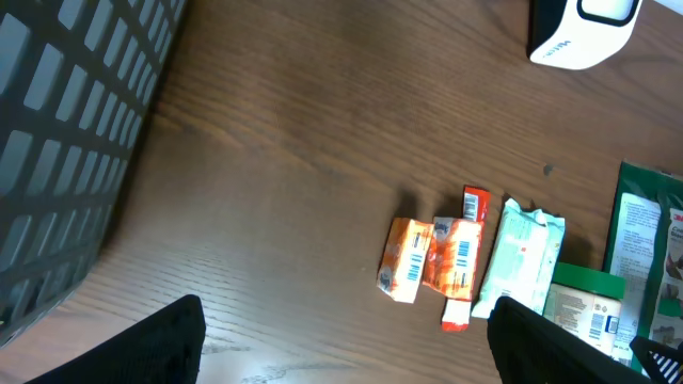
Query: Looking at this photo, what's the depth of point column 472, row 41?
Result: 15.4 in.
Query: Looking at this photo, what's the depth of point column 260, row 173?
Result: 13.3 in.
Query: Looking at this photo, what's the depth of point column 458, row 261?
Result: 12.8 in.
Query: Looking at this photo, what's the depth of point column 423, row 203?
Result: 14.7 in.
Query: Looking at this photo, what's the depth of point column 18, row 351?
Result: 11.5 in.
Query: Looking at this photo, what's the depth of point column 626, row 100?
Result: 17.3 in.
